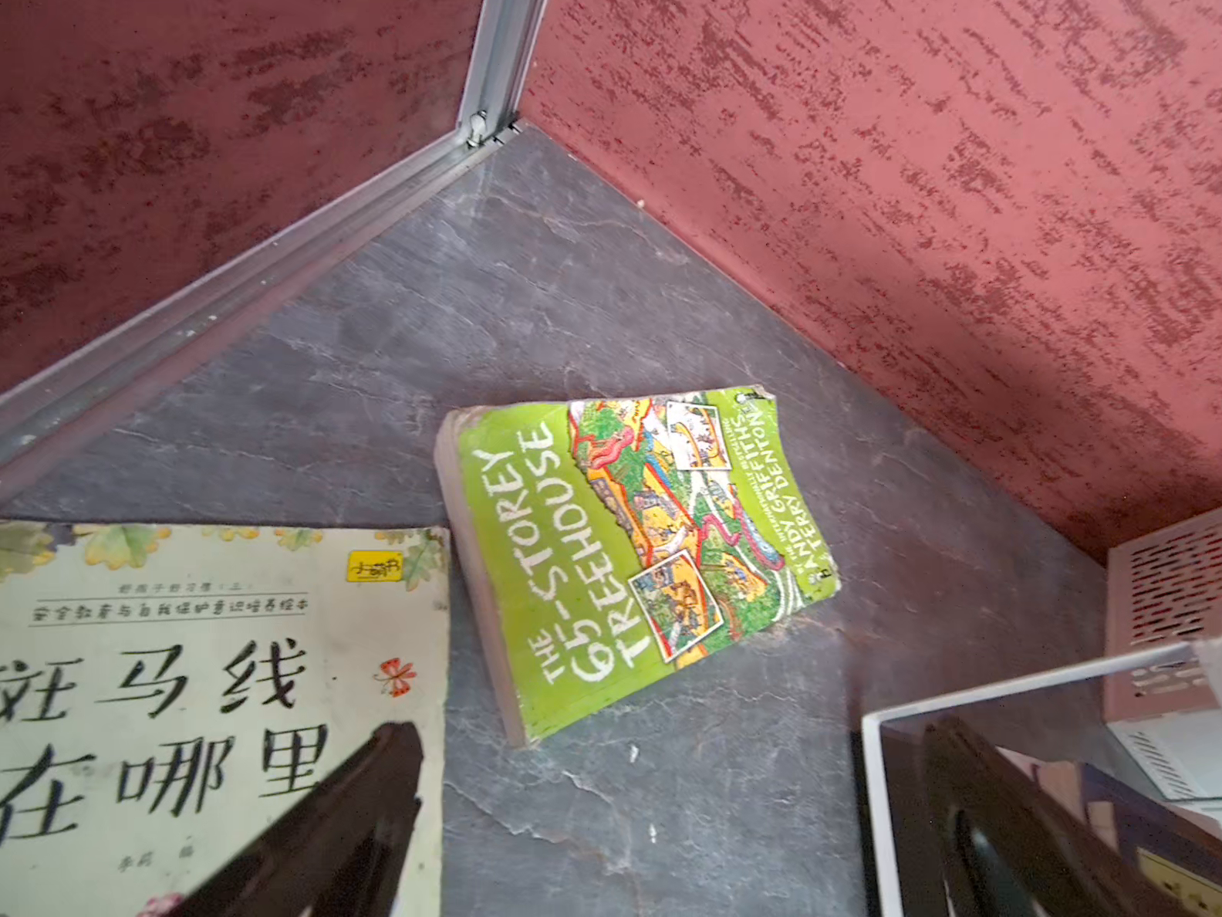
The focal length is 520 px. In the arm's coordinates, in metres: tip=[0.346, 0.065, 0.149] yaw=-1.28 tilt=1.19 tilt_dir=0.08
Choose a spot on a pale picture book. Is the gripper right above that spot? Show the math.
Pale picture book: at (177, 673)
Going straight down, the gripper lands at: (496, 817)
Offset right in the picture ≈ -0.109 m
Offset up in the picture ≈ 0.030 m
Picture right, in the arm's axes = (cos(yaw), sin(yaw)) = (cos(-1.28), sin(-1.28)) = (0.287, -0.958)
Picture up, in the arm's axes = (-sin(yaw), cos(yaw)) = (0.958, 0.287)
Move = offset right * picture right + offset up * picture up = -0.109 * (0.287, -0.958) + 0.030 * (0.958, 0.287) = (-0.003, 0.113) m
Target = tip + move = (0.346, 0.065) + (-0.003, 0.113) = (0.343, 0.178) m
Distance to move = sqrt((-0.003)^2 + 0.113^2) = 0.113 m
Lined up (within 0.02 m)? 0.113 >= 0.02, so no
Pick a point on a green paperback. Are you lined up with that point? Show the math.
Green paperback: at (635, 545)
Going straight down, the gripper lands at: (496, 817)
Offset right in the picture ≈ 0.037 m
Offset up in the picture ≈ 0.101 m
Picture right, in the arm's axes = (cos(yaw), sin(yaw)) = (cos(-1.28), sin(-1.28)) = (0.287, -0.958)
Picture up, in the arm's axes = (-sin(yaw), cos(yaw)) = (0.958, 0.287)
Move = offset right * picture right + offset up * picture up = 0.037 * (0.287, -0.958) + 0.101 * (0.958, 0.287) = (0.107, -0.006) m
Target = tip + move = (0.346, 0.065) + (0.107, -0.006) = (0.453, 0.059) m
Distance to move = sqrt(0.107^2 + (-0.006)^2) = 0.107 m
Lined up (within 0.02 m)? 0.107 >= 0.02, so no
